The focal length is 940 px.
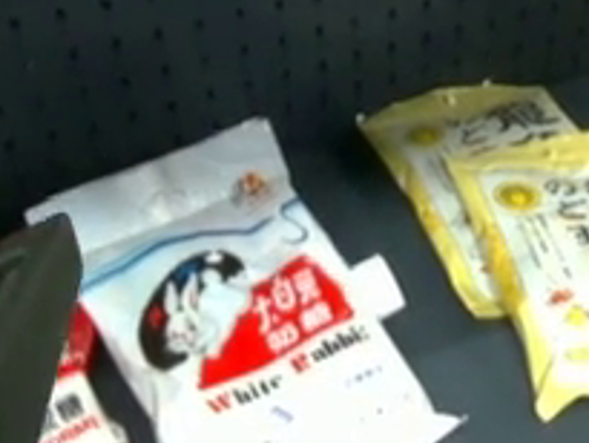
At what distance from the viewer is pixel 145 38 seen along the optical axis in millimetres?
564

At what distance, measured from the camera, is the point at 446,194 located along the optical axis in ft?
1.847

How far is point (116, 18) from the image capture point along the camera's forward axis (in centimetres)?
55.1

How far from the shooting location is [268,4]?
577 millimetres

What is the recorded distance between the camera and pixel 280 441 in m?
0.434

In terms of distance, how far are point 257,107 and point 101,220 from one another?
6.19 inches

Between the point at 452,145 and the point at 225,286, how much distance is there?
195 millimetres

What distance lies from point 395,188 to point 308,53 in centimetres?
10.2

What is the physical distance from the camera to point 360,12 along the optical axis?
0.602 meters

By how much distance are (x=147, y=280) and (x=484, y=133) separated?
245mm

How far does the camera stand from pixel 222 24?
0.574 m

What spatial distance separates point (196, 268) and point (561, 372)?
0.193 meters

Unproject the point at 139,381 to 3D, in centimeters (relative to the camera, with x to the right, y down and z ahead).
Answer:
(-7.4, 7.8, 45.6)

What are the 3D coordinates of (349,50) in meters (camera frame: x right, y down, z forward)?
(0.037, -0.109, 0.615)

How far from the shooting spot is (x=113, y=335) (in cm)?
46.5

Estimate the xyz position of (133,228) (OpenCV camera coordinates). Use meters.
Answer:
(-0.084, 0.005, 0.508)

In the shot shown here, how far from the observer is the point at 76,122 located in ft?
1.905

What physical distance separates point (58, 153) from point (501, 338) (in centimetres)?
28.9
